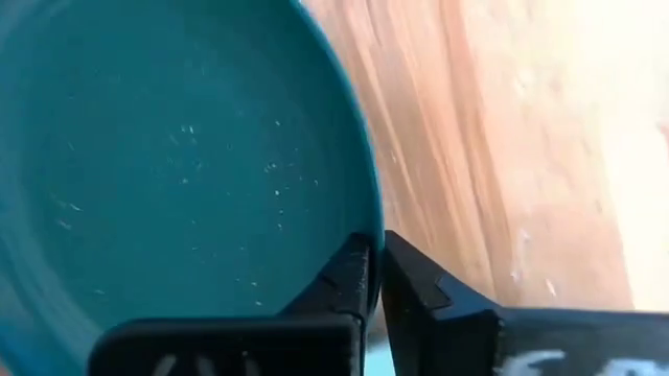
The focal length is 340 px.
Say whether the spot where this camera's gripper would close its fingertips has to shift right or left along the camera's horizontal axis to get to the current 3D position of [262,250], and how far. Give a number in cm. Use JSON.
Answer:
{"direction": "left", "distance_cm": 4.0}

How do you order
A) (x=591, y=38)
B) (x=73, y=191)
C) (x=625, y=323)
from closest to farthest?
(x=625, y=323)
(x=591, y=38)
(x=73, y=191)

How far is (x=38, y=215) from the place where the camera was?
139 mm

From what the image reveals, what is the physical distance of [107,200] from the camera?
0.439ft

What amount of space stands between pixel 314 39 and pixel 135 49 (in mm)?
67

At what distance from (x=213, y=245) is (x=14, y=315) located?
94 mm

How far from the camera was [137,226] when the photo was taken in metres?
0.134

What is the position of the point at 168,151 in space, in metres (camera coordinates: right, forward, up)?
(-0.065, 0.128, 0.014)

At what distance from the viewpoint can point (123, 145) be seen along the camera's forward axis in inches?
5.10

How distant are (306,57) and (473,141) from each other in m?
0.067

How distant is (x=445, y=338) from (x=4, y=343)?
184mm

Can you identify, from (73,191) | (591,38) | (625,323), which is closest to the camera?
(625,323)

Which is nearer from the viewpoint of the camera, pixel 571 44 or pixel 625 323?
pixel 625 323

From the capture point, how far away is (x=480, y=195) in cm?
12.7

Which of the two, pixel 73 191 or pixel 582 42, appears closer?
pixel 582 42

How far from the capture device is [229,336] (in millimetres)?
35

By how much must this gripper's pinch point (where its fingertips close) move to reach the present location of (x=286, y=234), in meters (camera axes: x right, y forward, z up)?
(-0.030, 0.017, 0.001)

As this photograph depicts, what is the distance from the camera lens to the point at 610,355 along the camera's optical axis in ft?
0.117

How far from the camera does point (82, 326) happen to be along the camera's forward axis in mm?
143

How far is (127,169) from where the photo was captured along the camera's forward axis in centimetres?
13.1

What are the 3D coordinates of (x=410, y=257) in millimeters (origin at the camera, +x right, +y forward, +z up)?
(17, 84, -17)

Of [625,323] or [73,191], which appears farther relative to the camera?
[73,191]

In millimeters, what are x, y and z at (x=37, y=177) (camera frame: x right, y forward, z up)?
(-123, 136, 5)

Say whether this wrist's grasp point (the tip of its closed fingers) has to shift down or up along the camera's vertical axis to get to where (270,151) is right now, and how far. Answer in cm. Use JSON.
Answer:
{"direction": "up", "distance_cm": 3.2}

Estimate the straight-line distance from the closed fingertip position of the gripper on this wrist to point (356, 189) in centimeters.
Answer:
2.0

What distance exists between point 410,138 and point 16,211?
16.3cm
